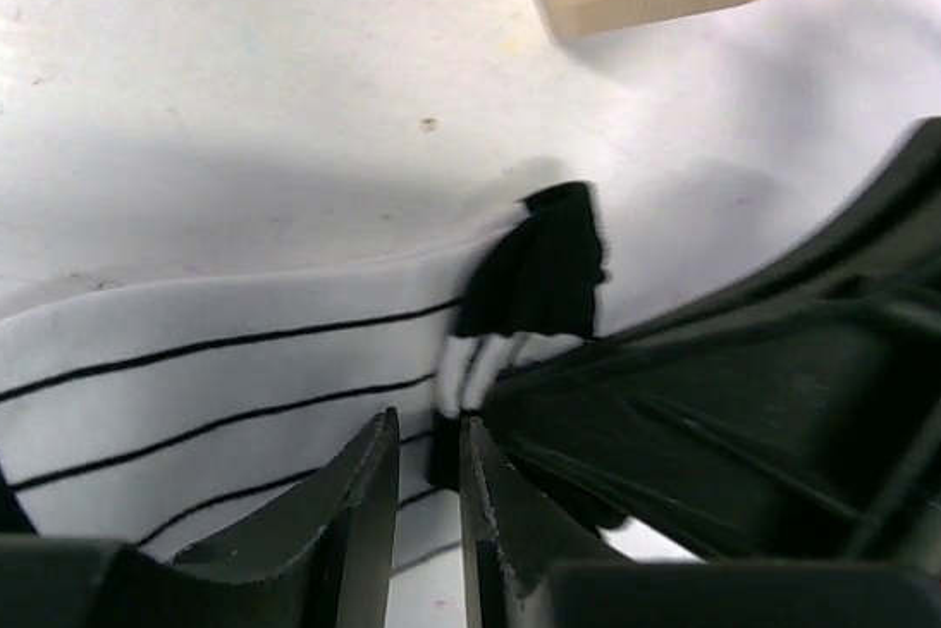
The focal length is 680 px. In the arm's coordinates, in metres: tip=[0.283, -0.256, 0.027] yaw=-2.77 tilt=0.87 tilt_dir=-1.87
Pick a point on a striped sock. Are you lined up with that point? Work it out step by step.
Striped sock: pixel (219, 379)
Where the gripper would land if it went straight down: (405, 418)
Error right in the picture ≈ -0.040 m
Error up in the picture ≈ 0.015 m
Picture right, in the arm's axes = (cos(yaw), sin(yaw)) = (cos(-2.77), sin(-2.77)) = (-0.932, -0.363)
Picture up, in the arm's axes = (-sin(yaw), cos(yaw)) = (0.363, -0.932)
Move = error right * picture right + error up * picture up = -0.040 * (-0.932, -0.363) + 0.015 * (0.363, -0.932) = (0.043, 0.001) m
Target = tip + move = (0.283, -0.256) + (0.043, 0.001) = (0.326, -0.255) m
Length of the move = sqrt(0.043^2 + 0.001^2) = 0.043 m
Lined up (within 0.02 m)? 0.043 >= 0.02, so no
